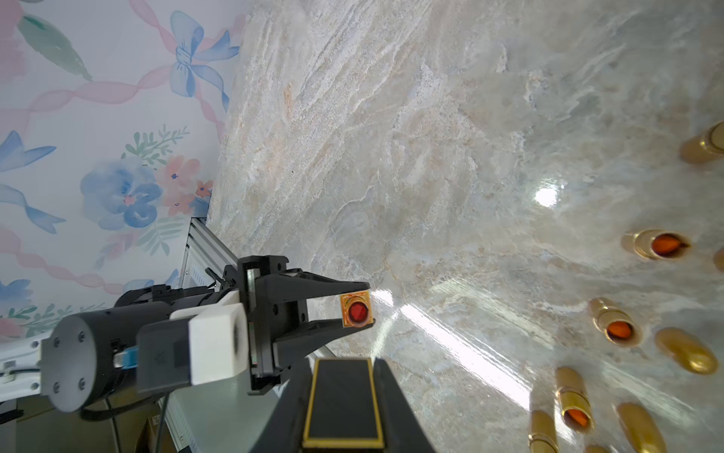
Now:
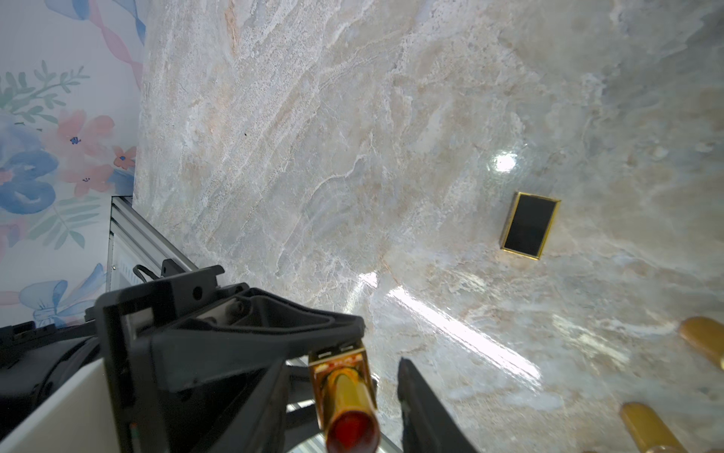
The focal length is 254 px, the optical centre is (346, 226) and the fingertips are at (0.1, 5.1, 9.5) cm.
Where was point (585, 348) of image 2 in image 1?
[527, 325]
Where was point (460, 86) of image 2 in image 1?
[435, 139]
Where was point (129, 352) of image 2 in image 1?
[249, 288]
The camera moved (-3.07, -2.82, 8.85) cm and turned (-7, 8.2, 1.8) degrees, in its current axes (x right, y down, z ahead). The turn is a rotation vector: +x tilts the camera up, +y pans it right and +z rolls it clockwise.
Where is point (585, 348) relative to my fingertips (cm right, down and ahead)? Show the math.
Match in image 1: (527, 325)
Lens distortion: small
With the camera's turn undone = (527, 325) rotated by (7, -8.2, -1.8) degrees = (474, 280)
Parallax in x = 474 - 585 = -111 px
Pixels from centre = 474 - 346 = 128 px
Depth = (focal length * move right - pixels from centre * move ahead) / parallax = (254 * (-3.07) - 128 * 8.85) / (-111) = (-779.78 - 1132.8) / (-111) = -1912.58 / (-111) = 17.2 cm
Right of the camera ≈ 16.3 cm
Down from the camera ≈ 7.7 cm
From the fingertips = (right, down, depth) - fingertips = (16.3, 7.7, 17.2) - (0.1, 5.1, 9.5) = (16.2, 2.6, 7.7) cm
Would the fingertips close on that exact spot? no
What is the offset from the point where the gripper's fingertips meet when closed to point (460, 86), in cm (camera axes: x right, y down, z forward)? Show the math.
Match in image 1: (435, 139)
Lens distortion: small
With the camera's turn undone = (435, 139) rotated by (7, -8.2, -1.8) degrees = (396, 105)
Parallax in x = 396 - 460 = -64 px
Pixels from centre = 396 - 346 = 50 px
Depth = (focal length * move right - pixels from centre * move ahead) / parallax = (254 * (-3.07) - 50 * 8.85) / (-64) = (-779.78 - 442.5) / (-64) = -1222.28 / (-64) = 19.1 cm
Right of the camera ≈ 8.7 cm
Down from the camera ≈ -9.9 cm
From the fingertips = (right, down, depth) - fingertips = (8.7, -9.9, 19.1) - (0.1, 5.1, 9.5) = (8.6, -15.0, 9.6) cm
Would the fingertips close on that exact spot? no
